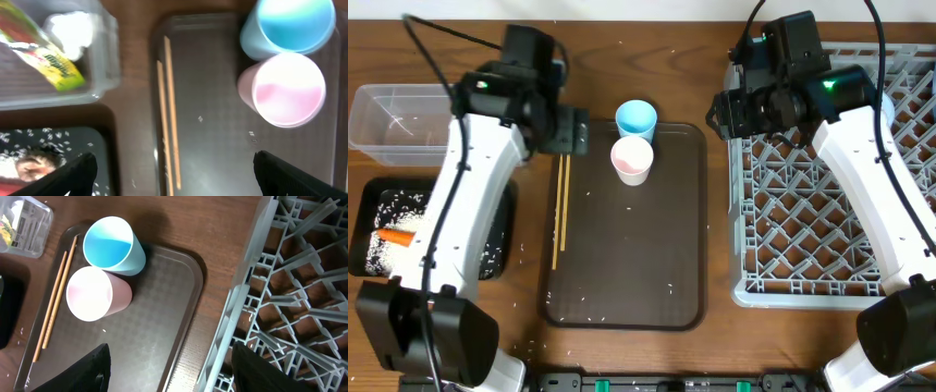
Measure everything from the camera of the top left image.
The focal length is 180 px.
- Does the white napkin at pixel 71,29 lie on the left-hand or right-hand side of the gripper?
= left
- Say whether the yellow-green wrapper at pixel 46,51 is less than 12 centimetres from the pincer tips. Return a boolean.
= false
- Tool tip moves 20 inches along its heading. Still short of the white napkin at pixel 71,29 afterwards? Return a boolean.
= false
